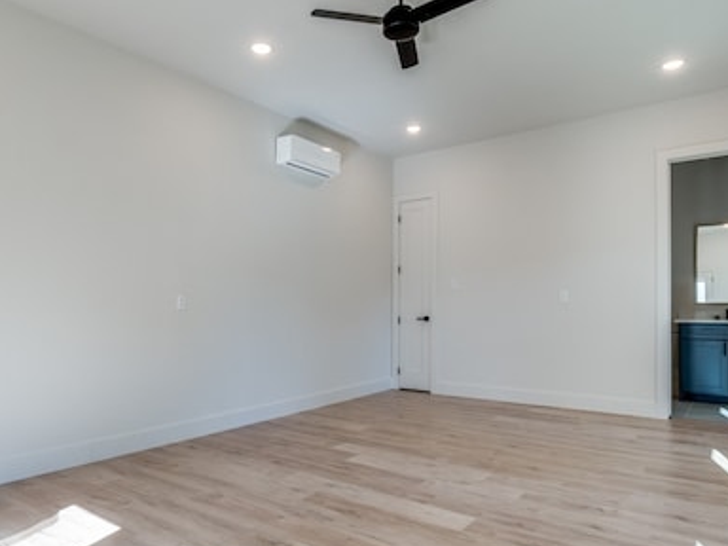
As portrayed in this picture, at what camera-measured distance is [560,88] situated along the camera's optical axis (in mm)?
4776

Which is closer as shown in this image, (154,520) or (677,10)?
(154,520)

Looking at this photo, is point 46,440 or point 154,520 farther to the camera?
point 46,440

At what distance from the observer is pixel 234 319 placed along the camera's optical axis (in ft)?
15.3

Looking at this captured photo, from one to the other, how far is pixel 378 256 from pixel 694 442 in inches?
143

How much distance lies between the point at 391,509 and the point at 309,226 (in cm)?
333

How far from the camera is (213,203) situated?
14.9ft

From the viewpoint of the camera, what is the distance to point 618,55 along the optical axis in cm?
421

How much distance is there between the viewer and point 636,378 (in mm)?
5212

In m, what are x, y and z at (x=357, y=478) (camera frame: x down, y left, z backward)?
(1.28, 0.05, -3.29)

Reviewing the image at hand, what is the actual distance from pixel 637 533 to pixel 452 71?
3353mm

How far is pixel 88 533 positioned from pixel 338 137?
14.9ft

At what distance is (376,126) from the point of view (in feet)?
18.5

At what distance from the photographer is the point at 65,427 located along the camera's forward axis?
11.1ft

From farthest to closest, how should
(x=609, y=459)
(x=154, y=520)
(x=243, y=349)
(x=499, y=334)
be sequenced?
(x=499, y=334), (x=243, y=349), (x=609, y=459), (x=154, y=520)

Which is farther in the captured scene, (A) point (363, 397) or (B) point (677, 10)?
(A) point (363, 397)

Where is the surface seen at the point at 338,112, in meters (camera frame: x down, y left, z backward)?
(-1.49, 0.26, -5.23)

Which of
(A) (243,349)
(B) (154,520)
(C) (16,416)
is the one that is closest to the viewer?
(B) (154,520)

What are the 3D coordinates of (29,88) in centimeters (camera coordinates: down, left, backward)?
(-115, 211, -336)

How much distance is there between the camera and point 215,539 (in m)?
2.39

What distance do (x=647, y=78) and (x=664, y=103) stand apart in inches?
27.6

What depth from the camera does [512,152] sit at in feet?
19.8

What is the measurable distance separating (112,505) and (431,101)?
4030 millimetres
